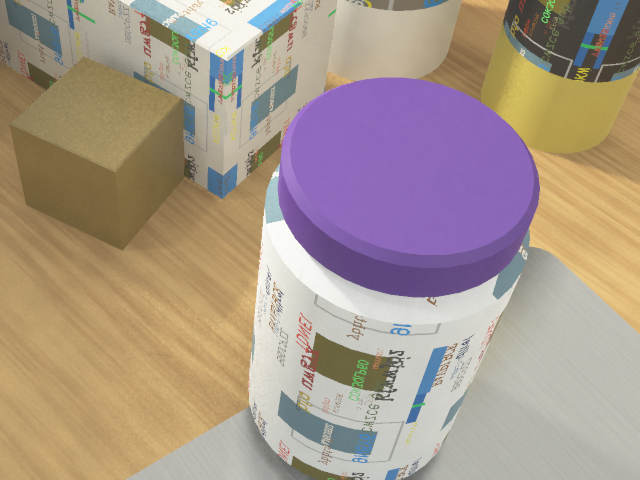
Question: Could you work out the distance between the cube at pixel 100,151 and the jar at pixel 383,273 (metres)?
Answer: 0.142 m

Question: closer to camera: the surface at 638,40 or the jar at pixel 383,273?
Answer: The jar at pixel 383,273

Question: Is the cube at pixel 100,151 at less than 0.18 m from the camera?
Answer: No

